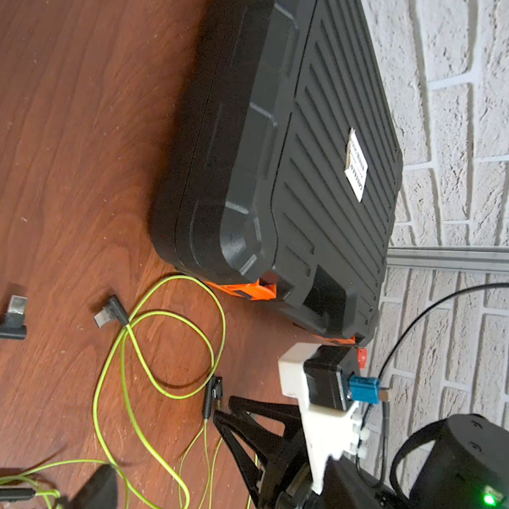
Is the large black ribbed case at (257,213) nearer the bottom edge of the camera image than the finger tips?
no
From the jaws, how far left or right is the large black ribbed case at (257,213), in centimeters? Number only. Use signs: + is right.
2.1
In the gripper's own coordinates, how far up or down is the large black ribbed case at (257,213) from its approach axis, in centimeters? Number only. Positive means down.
-3.4
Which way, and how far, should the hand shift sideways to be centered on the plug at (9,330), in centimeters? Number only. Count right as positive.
-10.8
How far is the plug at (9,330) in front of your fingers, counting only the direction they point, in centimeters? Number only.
7.6
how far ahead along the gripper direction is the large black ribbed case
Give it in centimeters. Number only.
13.4
